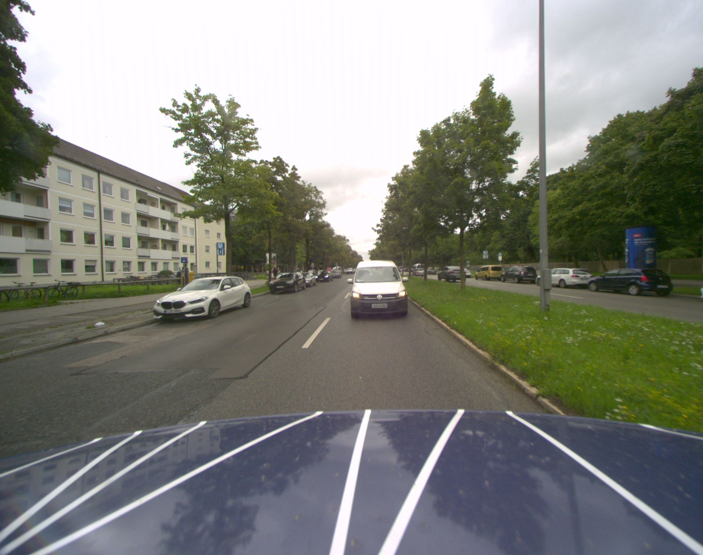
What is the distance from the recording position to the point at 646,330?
16.7ft

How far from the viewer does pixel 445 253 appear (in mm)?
73619

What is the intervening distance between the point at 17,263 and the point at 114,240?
7797 mm

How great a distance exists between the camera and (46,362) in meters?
6.14

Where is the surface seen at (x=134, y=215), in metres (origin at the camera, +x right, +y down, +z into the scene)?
(-26.91, -7.77, 36.21)

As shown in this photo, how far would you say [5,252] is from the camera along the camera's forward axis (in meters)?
23.7

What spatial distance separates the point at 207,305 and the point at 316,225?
2522cm

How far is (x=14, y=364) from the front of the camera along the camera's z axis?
6.12m

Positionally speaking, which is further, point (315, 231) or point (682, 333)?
point (315, 231)

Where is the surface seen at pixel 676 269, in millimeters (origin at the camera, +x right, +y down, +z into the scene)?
(36816, -946, 28561)

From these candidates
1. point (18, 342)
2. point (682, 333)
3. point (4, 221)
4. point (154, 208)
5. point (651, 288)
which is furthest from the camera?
point (154, 208)

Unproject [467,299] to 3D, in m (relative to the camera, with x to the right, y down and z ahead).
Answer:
(4.61, 0.87, 10.53)

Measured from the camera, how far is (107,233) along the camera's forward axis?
32514mm

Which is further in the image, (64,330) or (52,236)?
(52,236)

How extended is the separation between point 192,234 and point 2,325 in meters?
43.3

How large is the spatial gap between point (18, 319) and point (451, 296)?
1606 cm

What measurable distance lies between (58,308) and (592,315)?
20098 mm

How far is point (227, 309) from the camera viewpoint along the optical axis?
35.7ft

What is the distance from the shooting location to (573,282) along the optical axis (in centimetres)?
1793

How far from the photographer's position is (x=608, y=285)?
586 inches

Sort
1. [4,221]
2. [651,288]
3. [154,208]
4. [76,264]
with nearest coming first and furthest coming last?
[651,288], [4,221], [76,264], [154,208]

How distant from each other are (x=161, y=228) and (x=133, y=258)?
21.5 ft

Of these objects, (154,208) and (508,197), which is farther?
(154,208)
